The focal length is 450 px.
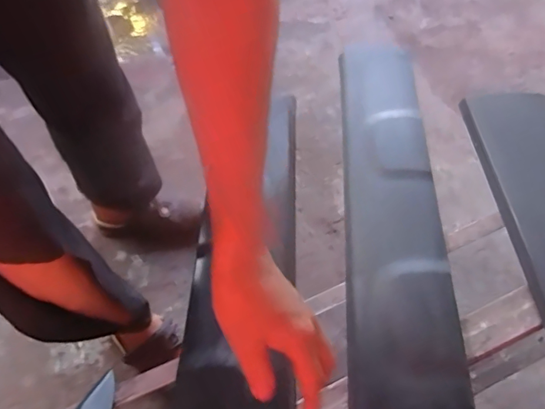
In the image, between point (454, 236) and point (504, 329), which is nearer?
point (504, 329)

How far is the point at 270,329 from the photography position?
37.4 centimetres

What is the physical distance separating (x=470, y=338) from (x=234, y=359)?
27.6cm

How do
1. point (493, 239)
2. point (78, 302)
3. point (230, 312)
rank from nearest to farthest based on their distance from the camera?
point (230, 312)
point (78, 302)
point (493, 239)

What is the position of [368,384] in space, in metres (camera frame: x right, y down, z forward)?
(0.105, 0.193, 0.468)

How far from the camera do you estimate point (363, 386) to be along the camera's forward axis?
18.49 inches

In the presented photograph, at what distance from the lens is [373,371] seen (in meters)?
0.472

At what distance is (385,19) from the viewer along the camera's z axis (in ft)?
4.950

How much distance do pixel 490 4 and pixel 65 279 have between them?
157.2cm

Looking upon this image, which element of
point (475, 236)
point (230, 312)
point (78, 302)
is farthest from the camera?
point (78, 302)

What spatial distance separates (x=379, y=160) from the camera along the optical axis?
2.205 ft

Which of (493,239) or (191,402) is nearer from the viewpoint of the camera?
(191,402)

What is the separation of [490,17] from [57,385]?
1.604m

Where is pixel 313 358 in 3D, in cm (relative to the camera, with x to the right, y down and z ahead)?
(3.7, 13.1, 37.7)

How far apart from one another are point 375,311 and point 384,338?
0.034 metres

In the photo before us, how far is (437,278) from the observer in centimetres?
51.6

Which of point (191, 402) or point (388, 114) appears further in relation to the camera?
point (388, 114)

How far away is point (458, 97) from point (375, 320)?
3.092ft

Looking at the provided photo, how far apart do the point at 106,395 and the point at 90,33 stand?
457 mm

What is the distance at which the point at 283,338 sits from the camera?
376mm

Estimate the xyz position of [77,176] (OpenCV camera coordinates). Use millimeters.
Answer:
(-385, -53, 1010)

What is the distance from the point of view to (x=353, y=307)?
0.528 m

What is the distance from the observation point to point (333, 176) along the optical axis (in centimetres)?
114.1
